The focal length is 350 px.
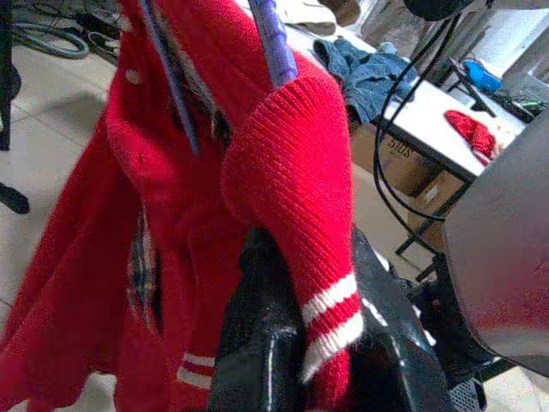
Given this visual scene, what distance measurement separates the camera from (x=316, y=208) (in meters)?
0.06

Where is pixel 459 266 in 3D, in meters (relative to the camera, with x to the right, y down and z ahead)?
(0.136, 0.043, 0.259)

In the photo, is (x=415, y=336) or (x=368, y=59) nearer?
(x=415, y=336)

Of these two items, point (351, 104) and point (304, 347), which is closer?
point (304, 347)

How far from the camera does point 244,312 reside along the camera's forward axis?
6.1 centimetres

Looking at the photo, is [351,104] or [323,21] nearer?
[351,104]

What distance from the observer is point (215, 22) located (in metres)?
0.09

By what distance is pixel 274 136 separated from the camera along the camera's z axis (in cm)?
6.1

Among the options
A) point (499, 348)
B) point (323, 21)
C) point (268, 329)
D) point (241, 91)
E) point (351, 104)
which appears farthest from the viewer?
point (323, 21)

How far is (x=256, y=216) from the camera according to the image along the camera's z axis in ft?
0.22

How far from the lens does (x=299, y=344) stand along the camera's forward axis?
0.06 m

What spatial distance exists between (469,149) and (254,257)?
3.069 ft

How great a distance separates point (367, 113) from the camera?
0.71 meters

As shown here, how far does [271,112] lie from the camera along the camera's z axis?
0.06 m

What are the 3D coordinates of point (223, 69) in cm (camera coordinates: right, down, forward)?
(-1.4, -3.6, 8.9)

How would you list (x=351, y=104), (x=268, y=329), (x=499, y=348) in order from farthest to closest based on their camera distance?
(x=351, y=104)
(x=499, y=348)
(x=268, y=329)

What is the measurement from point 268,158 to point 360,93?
28.02 inches

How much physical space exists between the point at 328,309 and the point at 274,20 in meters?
0.06

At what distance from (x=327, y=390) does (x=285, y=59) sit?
0.06 metres

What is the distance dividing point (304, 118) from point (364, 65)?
32.41 inches

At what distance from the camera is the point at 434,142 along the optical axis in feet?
2.58

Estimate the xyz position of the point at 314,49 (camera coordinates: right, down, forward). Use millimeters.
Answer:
(88, -375, 811)
